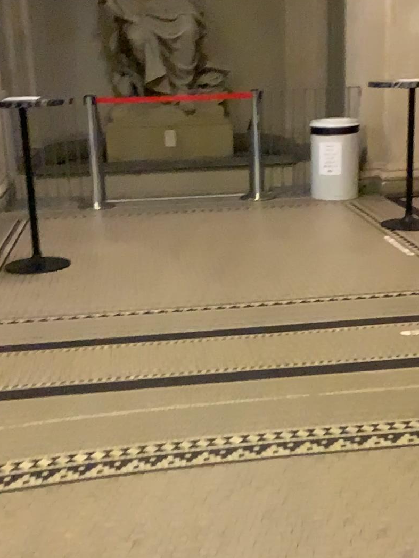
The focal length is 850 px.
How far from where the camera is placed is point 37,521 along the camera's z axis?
8.60ft

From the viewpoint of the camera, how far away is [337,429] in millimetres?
3132

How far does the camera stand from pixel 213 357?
12.8 ft

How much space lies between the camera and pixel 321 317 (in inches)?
171

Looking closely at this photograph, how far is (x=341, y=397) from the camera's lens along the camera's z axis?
3411mm

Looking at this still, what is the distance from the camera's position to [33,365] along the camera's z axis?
3888 millimetres

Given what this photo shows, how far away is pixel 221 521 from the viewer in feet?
8.39
